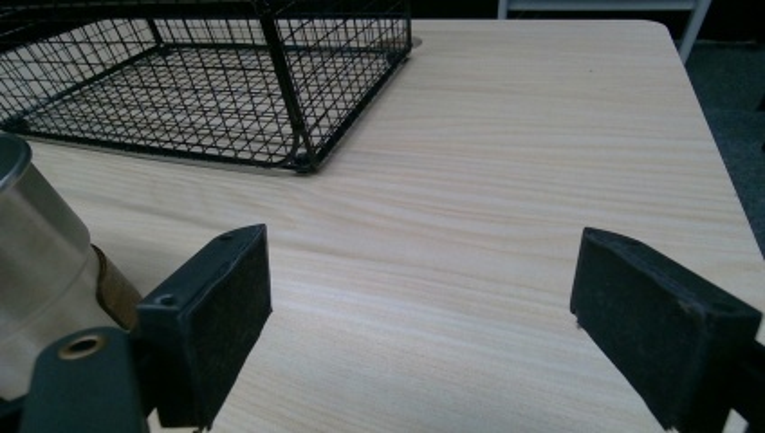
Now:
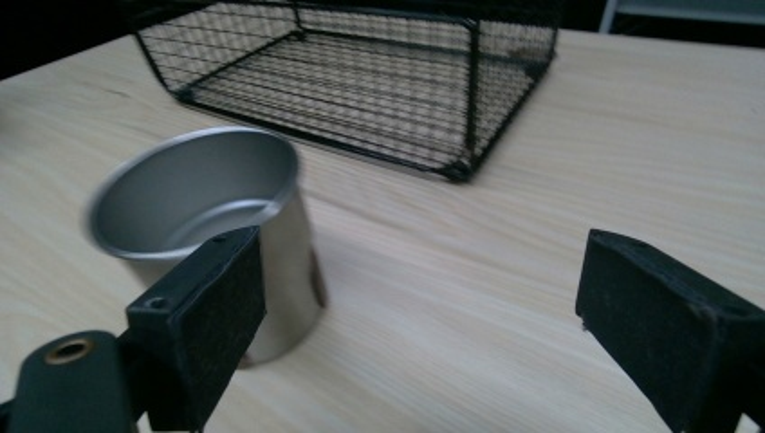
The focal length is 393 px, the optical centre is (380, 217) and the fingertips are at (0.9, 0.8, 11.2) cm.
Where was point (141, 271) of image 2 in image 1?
out of view
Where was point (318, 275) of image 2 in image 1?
[109, 297]
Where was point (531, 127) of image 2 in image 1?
[387, 110]
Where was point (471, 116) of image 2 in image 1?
[291, 103]
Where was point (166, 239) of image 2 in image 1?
out of view
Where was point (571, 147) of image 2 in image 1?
[424, 124]
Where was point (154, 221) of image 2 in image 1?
out of view
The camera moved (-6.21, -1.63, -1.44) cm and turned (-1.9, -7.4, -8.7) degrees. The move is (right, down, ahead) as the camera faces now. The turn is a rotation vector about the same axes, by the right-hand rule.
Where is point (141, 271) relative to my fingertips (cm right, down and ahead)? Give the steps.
In image 1: out of view, so can't triangulate
Depth by eye ≈ 12.9 cm
Right of the camera = (x - centre x) · depth / focal length = (141 - 380) · 12.9 / 393 = -7.8 cm
Down from the camera = (y - centre y) · depth / focal length = (271 - 217) · 12.9 / 393 = 1.8 cm
From the fingertips = (right, down, depth) - fingertips = (-7.8, 1.8, 12.9) - (0.9, 0.8, 11.2) = (-8.7, 1.0, 1.7) cm
Would closing now pinch that exact spot? no
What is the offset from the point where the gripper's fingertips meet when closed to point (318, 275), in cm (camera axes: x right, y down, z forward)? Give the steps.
In image 1: (109, 297)
Lens distortion: small
Corrected for the turn = (109, 297) rotated by (1.9, 7.4, 8.7) degrees = (172, 243)
Disparity in x = 172 - 318 = -146 px
Pixels from centre = 172 - 380 = -208 px
Depth = (focal length · move right - pixels from centre · move ahead) / disparity = (393 · (-6.21) - (-208) · (-1.44)) / (-146) = (-2440.53 - 299.52) / (-146) = -2740.05 / (-146) = 18.8 cm
Right of the camera = (x - centre x) · depth / focal length = (318 - 380) · 18.8 / 393 = -3.0 cm
Down from the camera = (y - centre y) · depth / focal length = (275 - 217) · 18.8 / 393 = 2.8 cm
From the fingertips = (right, down, depth) - fingertips = (-3.0, 2.8, 18.8) - (0.9, 0.8, 11.2) = (-3.9, 2.0, 7.6) cm
Would closing now pinch that exact spot? no
